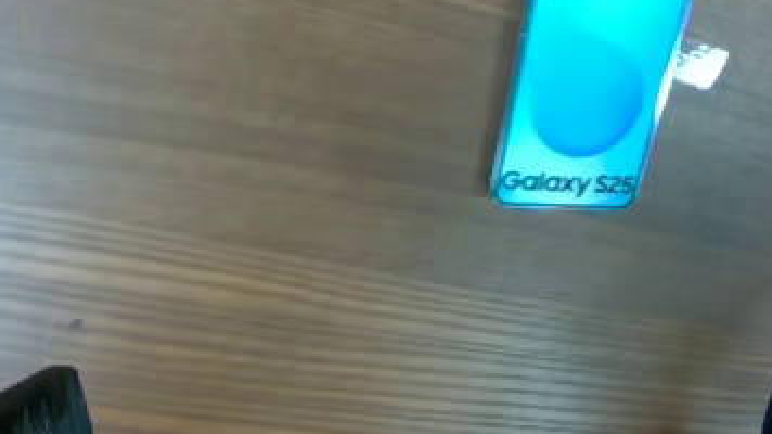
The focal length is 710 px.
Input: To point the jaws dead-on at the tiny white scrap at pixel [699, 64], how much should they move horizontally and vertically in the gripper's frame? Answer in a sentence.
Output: The alignment correction needed for the tiny white scrap at pixel [699, 64] in the gripper's own frame is 11.8 centimetres right and 2.8 centimetres down.
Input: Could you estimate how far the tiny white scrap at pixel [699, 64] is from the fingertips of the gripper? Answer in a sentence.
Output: Distance from the claw tips to the tiny white scrap at pixel [699, 64] is estimated at 25.7 centimetres.
